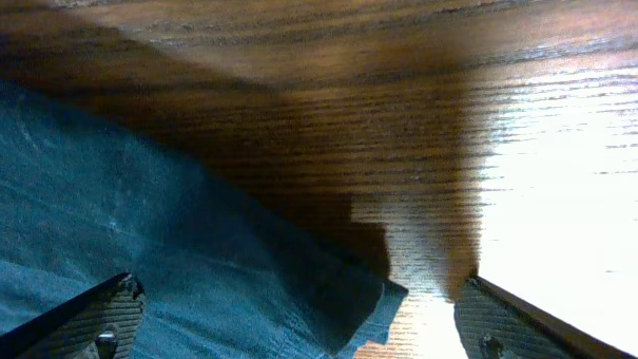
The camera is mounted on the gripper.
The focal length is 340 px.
TCP lateral offset to the grey garment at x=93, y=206 - 6 centimetres left
the grey garment depth (from camera) - 10 centimetres
up/down move to align with the grey garment (tool frame) - 2 centimetres up
